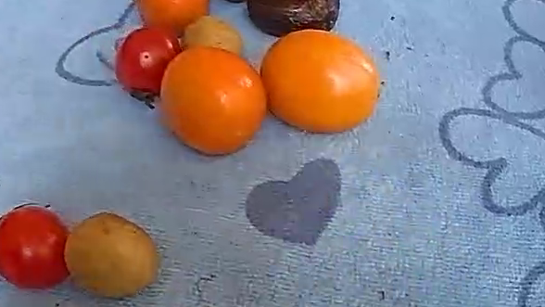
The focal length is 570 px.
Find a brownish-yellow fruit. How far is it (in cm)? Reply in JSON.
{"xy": [108, 252], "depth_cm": 16.2}
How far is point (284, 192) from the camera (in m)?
0.194
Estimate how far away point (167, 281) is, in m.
0.175
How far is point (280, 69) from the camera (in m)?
0.200
